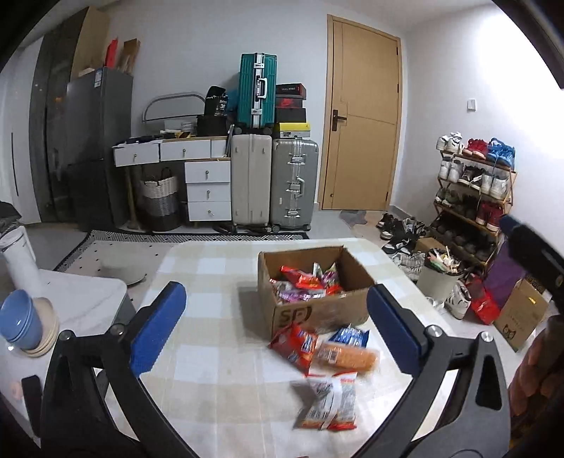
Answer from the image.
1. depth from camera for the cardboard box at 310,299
39 cm
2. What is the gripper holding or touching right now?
The gripper doesn't appear to be holding anything.
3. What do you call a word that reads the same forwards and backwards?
A palindrome
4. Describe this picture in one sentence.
A wide view of a room shows a table with an open cardboard box of packaged snacks and more packets in front of it, with suitcases, a door and a full shoe rack behind.
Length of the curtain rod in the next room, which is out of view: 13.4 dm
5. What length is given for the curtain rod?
13.4 dm
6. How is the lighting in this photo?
The room is brightly and fairly evenly lit.
